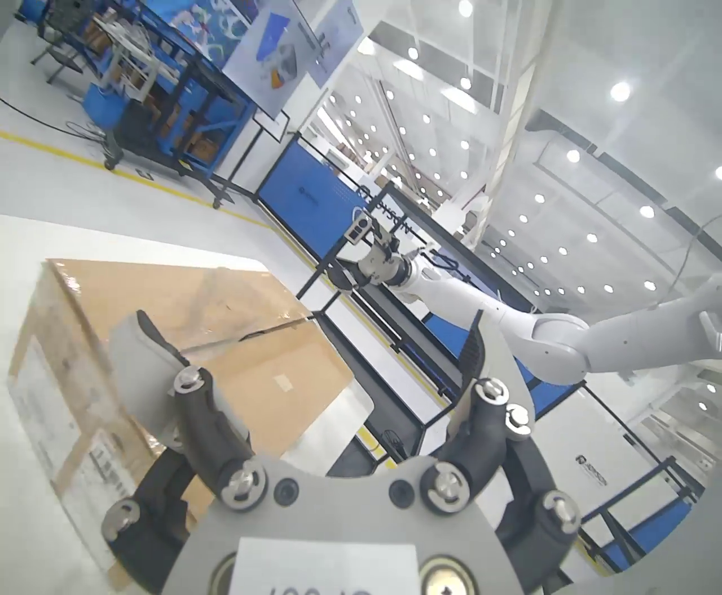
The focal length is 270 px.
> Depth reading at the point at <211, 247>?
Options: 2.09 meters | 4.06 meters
2.09 meters
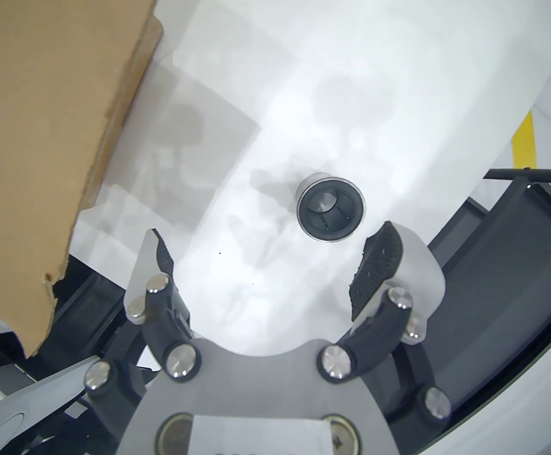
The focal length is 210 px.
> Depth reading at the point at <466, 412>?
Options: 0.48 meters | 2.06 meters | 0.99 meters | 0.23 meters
0.48 meters
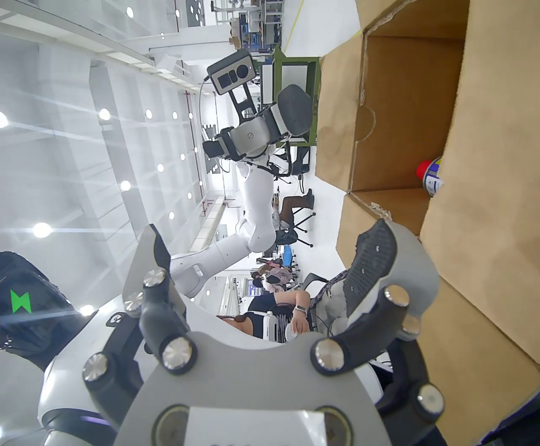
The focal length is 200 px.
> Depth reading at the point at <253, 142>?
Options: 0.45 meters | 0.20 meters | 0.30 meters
0.30 meters
